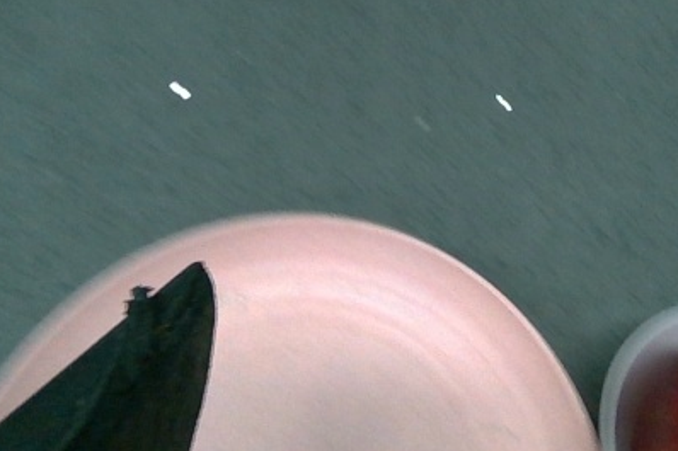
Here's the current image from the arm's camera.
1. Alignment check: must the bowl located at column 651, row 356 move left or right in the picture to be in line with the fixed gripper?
Left
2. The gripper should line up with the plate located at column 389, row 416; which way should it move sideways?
Left
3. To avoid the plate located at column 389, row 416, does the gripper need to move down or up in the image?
Up
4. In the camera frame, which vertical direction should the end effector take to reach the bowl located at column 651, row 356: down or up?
Down
